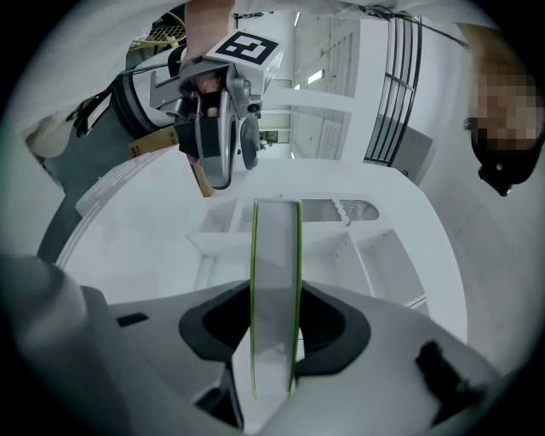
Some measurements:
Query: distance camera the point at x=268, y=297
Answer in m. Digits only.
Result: 0.084
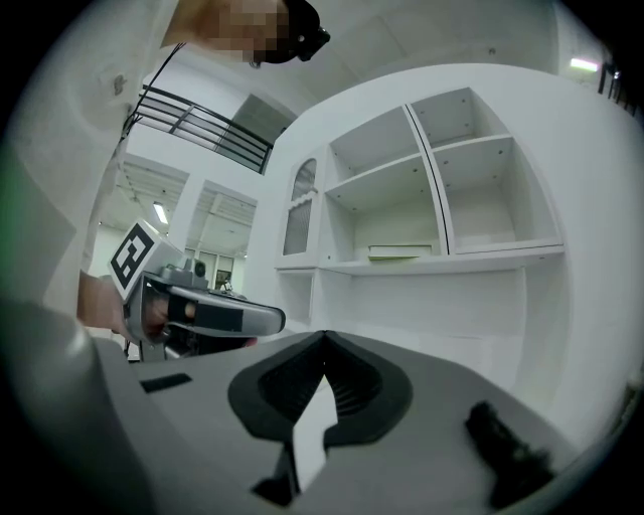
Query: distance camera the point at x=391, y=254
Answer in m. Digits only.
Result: 0.356
